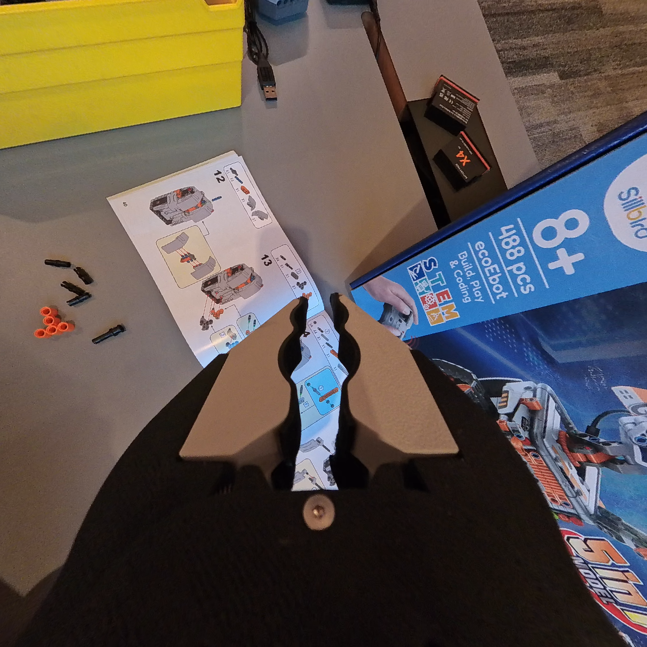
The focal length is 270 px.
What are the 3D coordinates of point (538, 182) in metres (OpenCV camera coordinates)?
(0.110, -0.072, 0.138)

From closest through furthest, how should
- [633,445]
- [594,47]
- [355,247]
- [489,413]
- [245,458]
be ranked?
[245,458] → [633,445] → [489,413] → [355,247] → [594,47]

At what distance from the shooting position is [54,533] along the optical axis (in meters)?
0.212

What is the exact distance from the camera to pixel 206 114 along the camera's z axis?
0.890ft

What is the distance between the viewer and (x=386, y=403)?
7.6 centimetres

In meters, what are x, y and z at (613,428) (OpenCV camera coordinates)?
(0.153, 0.056, 0.143)

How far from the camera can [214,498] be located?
5.2cm

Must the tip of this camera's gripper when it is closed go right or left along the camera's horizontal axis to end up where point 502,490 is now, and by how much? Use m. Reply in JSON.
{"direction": "right", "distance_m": 0.039}

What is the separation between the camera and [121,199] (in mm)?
247

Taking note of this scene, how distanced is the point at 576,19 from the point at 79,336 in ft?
8.492

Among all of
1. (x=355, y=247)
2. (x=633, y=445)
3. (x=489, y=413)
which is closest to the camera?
(x=633, y=445)

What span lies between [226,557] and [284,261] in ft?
0.777

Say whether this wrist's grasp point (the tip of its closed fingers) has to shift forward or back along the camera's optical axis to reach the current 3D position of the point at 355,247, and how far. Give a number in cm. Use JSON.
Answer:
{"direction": "forward", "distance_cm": 13.7}

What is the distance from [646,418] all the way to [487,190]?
0.968ft

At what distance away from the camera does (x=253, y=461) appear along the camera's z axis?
66mm

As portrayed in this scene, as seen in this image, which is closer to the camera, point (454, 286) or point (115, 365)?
point (454, 286)

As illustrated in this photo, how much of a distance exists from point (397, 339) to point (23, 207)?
32.7cm

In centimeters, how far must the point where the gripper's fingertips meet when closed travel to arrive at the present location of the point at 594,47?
246.5

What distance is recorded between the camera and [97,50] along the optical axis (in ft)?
0.606

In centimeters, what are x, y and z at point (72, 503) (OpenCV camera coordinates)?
(-20.0, 14.4, 21.6)

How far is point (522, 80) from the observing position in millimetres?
1334

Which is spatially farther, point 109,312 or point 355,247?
point 355,247

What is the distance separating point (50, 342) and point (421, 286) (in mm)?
303

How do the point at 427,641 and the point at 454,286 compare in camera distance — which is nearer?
the point at 427,641

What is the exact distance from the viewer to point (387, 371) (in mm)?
87

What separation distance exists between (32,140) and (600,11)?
269.9 cm

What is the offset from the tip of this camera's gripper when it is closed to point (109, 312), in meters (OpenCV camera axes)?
(-0.184, 0.004, 0.082)
